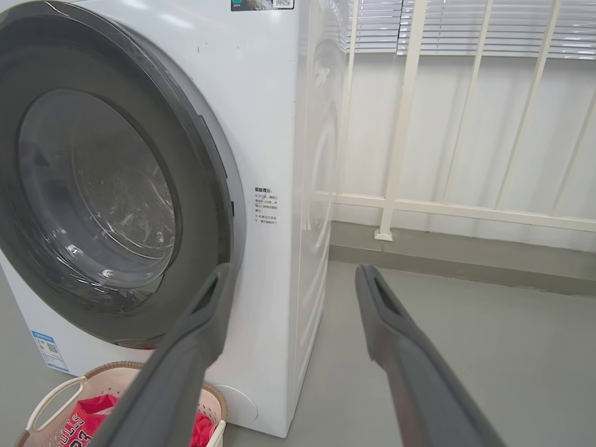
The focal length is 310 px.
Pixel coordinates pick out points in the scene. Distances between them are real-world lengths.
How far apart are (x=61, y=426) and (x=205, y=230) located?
463mm

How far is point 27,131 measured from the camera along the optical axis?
0.463 meters

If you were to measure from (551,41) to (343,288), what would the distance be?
110.9 centimetres

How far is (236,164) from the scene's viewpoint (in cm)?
39.1

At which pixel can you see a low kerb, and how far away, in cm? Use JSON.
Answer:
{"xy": [478, 267], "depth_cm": 119.6}

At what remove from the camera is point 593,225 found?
1204 millimetres

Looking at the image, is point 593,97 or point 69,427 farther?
point 593,97

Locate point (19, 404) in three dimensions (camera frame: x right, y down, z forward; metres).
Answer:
(-0.646, 0.417, 0.619)

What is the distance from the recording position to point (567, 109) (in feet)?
3.899

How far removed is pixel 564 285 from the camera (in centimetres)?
113.7

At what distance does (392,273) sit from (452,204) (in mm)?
392

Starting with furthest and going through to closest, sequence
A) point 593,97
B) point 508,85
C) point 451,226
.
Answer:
point 451,226 → point 508,85 → point 593,97

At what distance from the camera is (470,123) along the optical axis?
1.278 metres

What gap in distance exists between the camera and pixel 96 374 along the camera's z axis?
550mm

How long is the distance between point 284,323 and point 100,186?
396 millimetres

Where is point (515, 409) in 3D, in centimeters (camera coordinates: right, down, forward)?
(51.3, 43.7, 68.2)

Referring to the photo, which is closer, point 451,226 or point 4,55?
point 4,55

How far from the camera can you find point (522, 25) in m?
1.082
